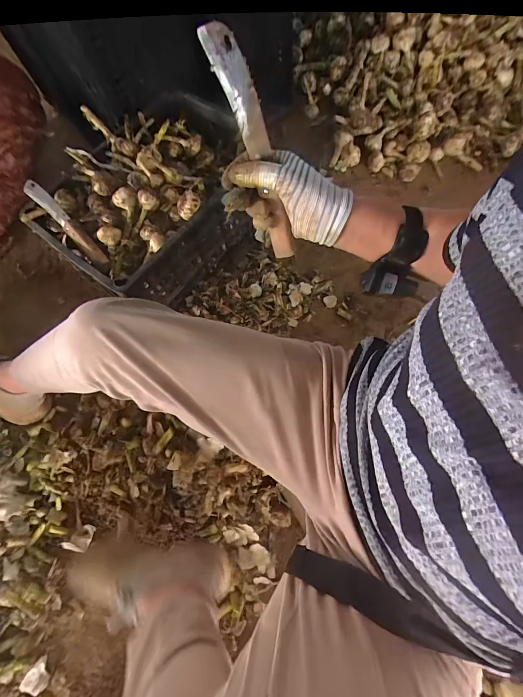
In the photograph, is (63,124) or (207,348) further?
(63,124)

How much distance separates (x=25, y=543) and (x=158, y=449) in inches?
12.48

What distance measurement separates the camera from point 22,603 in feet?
1.884

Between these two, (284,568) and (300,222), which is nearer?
(300,222)

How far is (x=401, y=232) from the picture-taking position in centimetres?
37.0

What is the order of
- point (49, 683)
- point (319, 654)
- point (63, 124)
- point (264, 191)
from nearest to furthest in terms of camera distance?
point (319, 654) < point (264, 191) < point (49, 683) < point (63, 124)

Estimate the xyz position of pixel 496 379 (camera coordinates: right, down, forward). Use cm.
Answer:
(13.4, 1.8, 18.4)

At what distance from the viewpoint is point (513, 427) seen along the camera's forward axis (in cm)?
17.6

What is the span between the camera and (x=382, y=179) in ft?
3.004

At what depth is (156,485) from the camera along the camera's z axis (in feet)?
2.010

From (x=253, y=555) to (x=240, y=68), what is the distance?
717 millimetres

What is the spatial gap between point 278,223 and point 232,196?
0.202ft

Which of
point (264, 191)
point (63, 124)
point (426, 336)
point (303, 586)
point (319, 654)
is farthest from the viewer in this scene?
point (63, 124)

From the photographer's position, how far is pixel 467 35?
2.867 feet

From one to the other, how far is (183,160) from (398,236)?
0.505 meters

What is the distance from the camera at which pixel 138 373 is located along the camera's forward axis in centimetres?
39.7

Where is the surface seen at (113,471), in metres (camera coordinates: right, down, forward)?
(-0.291, 0.241, 0.636)

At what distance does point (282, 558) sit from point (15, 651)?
49.2cm

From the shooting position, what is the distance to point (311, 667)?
255 millimetres

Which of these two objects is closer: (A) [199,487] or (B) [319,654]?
(B) [319,654]

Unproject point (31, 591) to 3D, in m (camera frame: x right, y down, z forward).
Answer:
(-0.416, 0.438, 0.585)

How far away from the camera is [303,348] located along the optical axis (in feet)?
1.469

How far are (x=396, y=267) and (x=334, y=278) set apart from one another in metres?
0.445
